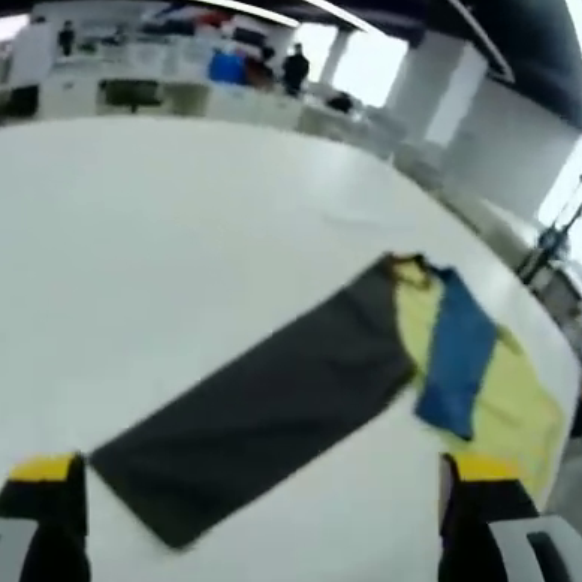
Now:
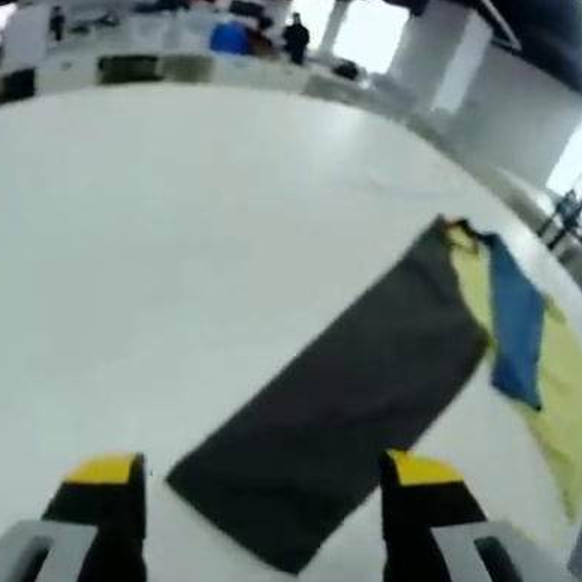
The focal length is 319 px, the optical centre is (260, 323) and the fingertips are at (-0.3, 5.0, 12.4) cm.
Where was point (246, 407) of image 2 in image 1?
[164, 415]
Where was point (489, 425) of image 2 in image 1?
[403, 451]
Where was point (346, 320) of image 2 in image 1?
[269, 345]
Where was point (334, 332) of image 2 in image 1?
[254, 357]
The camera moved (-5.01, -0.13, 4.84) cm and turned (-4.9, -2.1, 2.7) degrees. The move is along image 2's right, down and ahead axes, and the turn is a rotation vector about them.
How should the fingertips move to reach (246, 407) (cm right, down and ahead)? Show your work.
Match in image 1: (164, 415)
Lens distortion: too large to triangulate
Depth by eye ~ 18.3 cm
Right of the camera ~ -0.9 cm
Down from the camera ~ 5.0 cm
Offset = (right, down, depth) - fingertips = (-0.9, 5.0, 18.3) - (-0.3, 5.0, 12.4) = (-0.6, 0.0, 5.9) cm
Would the fingertips close on that exact spot? no
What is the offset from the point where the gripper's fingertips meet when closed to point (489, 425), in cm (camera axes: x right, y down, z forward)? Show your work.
Match in image 1: (403, 451)
Lens distortion: too large to triangulate
Depth by eye ~ 21.8 cm
Right of the camera ~ 20.4 cm
Down from the camera ~ 9.1 cm
Offset = (right, down, depth) - fingertips = (20.4, 9.1, 21.8) - (-0.3, 5.0, 12.4) = (20.7, 4.1, 9.4) cm
Would the fingertips close on that exact spot? no
